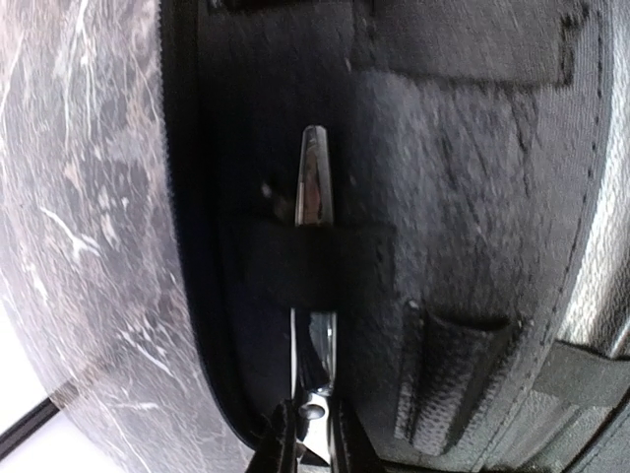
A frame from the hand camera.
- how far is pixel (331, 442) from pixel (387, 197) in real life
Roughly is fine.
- 0.06 m
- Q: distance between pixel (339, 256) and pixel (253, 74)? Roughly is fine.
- 0.04 m
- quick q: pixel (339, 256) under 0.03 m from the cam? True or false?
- false
